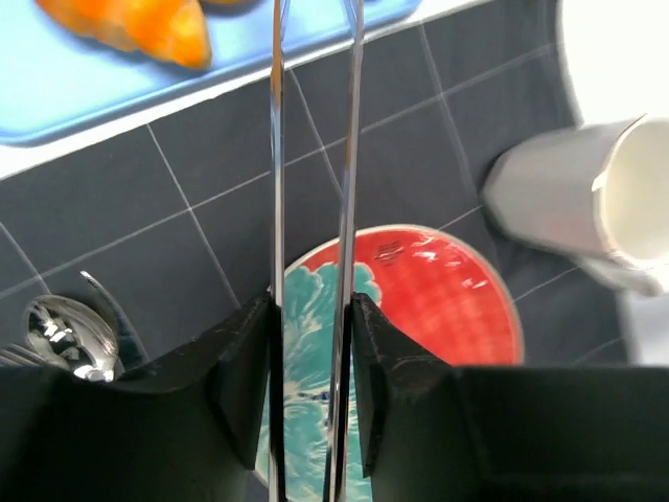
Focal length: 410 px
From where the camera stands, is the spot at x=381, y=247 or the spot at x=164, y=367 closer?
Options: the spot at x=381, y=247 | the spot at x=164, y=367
the spot at x=164, y=367
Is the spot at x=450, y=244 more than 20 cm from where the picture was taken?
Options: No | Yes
Yes
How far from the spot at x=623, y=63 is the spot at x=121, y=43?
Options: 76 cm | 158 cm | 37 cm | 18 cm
37 cm
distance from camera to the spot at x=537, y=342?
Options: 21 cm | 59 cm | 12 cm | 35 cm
35 cm
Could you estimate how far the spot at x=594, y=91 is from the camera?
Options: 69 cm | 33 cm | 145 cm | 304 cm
33 cm
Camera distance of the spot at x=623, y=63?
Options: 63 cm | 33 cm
33 cm
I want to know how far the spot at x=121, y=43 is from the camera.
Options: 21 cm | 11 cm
21 cm
